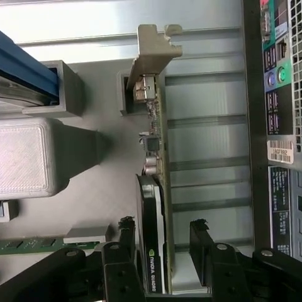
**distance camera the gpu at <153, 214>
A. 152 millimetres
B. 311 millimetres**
A. 152 millimetres

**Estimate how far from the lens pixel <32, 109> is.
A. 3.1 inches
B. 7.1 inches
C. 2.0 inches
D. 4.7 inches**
B. 7.1 inches

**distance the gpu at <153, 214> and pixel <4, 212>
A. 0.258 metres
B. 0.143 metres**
B. 0.143 metres

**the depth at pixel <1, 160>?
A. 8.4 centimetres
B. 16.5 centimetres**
A. 8.4 centimetres

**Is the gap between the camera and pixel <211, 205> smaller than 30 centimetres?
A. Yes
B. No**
A. Yes

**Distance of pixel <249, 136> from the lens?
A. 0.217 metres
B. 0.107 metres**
A. 0.217 metres

